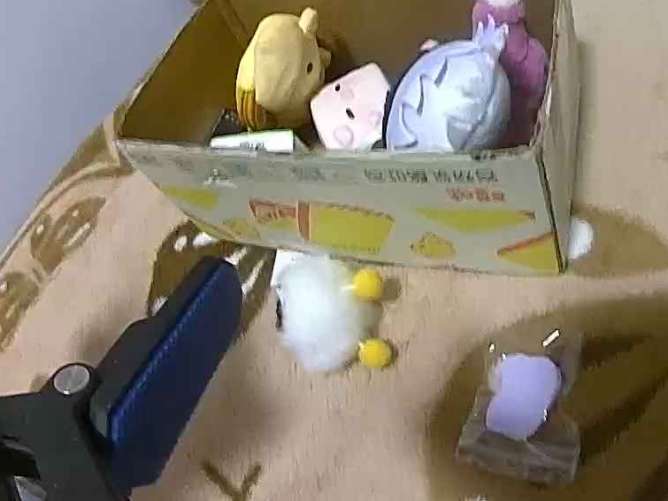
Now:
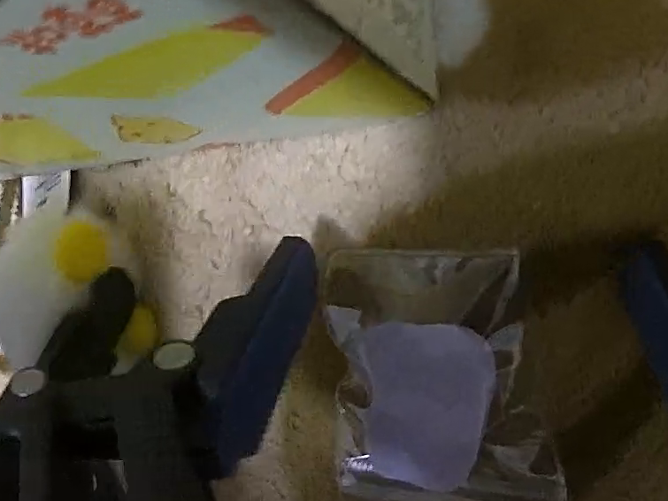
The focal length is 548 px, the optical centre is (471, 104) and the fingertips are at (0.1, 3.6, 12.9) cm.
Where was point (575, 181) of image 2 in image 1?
[614, 313]
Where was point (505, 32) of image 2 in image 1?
[598, 248]
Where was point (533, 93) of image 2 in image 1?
[603, 275]
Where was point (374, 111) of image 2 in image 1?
[536, 268]
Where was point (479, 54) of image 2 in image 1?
[584, 256]
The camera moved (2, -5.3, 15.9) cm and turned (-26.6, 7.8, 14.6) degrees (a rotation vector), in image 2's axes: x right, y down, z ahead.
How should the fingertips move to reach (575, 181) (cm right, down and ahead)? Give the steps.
Same point in image 1: (614, 313)
Lens distortion: too large to triangulate
Depth by eye ≈ 11.7 cm
Right of the camera = (x - centre x) * depth / focal length = (575 - 471) * 11.7 / 548 = 2.2 cm
Down from the camera = (y - centre y) * depth / focal length = (181 - 104) * 11.7 / 548 = 1.6 cm
Offset = (right, down, depth) - fingertips = (2.2, 1.6, 11.7) - (0.1, 3.6, 12.9) = (2.1, -2.0, -1.2) cm
Between the fingers? no
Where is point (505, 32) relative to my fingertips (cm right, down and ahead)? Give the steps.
Same point in image 1: (598, 248)
Lens distortion: too large to triangulate
Depth by eye ≈ 13.0 cm
Right of the camera = (x - centre x) * depth / focal length = (505 - 471) * 13.0 / 548 = 0.8 cm
Down from the camera = (y - centre y) * depth / focal length = (32 - 104) * 13.0 / 548 = -1.7 cm
Offset = (right, down, depth) - fingertips = (0.8, -1.7, 13.0) - (0.1, 3.6, 12.9) = (0.7, -5.3, 0.1) cm
Between the fingers? no
